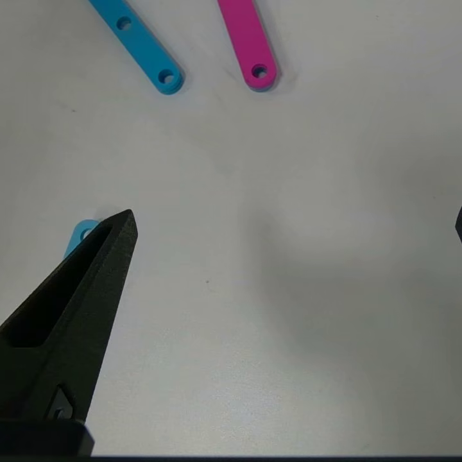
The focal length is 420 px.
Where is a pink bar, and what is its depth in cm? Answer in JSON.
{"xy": [246, 31], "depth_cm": 24.6}
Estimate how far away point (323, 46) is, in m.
0.251
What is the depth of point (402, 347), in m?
0.212
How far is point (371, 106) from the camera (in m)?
0.240
